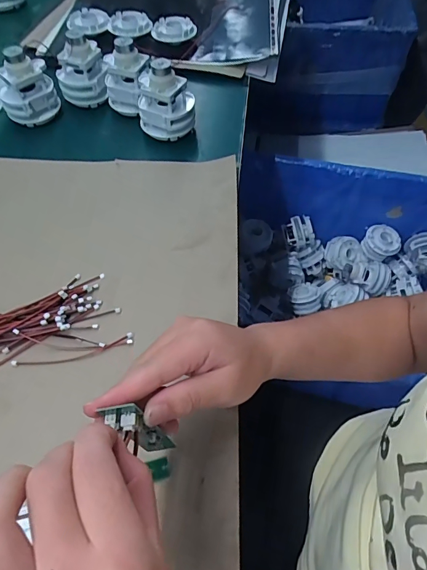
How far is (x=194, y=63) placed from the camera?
1.906 ft

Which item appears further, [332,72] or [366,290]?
[332,72]

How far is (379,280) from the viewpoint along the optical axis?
0.793 metres

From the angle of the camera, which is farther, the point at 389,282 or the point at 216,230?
the point at 389,282

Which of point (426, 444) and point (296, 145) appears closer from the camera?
point (426, 444)

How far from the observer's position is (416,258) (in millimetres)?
809

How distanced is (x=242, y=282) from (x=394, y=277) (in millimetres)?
309

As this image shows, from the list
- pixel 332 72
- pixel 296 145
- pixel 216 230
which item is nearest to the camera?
pixel 216 230

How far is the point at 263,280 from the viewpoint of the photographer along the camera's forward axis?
0.830 m

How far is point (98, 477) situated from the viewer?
0.166 metres

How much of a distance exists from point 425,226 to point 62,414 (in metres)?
0.738

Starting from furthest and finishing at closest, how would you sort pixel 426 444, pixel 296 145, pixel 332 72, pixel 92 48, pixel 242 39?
pixel 296 145, pixel 332 72, pixel 242 39, pixel 92 48, pixel 426 444

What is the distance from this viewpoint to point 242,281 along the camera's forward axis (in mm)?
832

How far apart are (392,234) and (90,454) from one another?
0.766m

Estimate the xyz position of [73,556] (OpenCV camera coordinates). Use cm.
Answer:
(-5.2, 10.0, 14.9)

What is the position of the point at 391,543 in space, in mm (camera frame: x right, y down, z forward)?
(109, 159, 247)

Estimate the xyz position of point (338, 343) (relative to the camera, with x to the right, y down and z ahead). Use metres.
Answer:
(0.102, 0.048, 0.330)

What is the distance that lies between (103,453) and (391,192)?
731mm

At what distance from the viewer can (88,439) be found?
18.0 cm

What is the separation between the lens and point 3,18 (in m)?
0.728

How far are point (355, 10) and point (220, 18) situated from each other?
2.359 feet

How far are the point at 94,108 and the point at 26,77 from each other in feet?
0.299

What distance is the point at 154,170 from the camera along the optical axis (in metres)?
0.478
